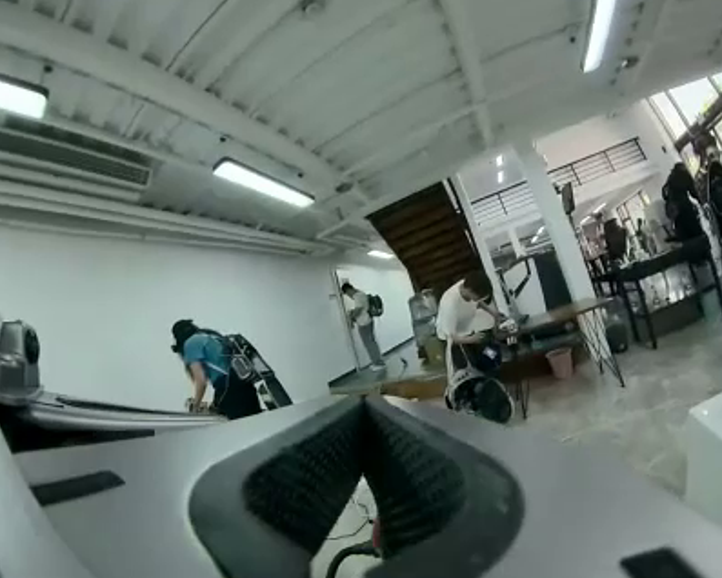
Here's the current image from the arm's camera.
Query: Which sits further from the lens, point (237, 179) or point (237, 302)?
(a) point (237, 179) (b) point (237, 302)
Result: b
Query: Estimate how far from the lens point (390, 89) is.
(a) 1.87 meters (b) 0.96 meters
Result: a
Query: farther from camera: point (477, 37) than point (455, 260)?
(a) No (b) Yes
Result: a
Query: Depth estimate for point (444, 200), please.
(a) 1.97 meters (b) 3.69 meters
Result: b
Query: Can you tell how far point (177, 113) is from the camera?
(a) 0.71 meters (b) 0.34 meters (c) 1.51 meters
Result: c
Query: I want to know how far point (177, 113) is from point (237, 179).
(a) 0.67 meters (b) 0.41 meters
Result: a
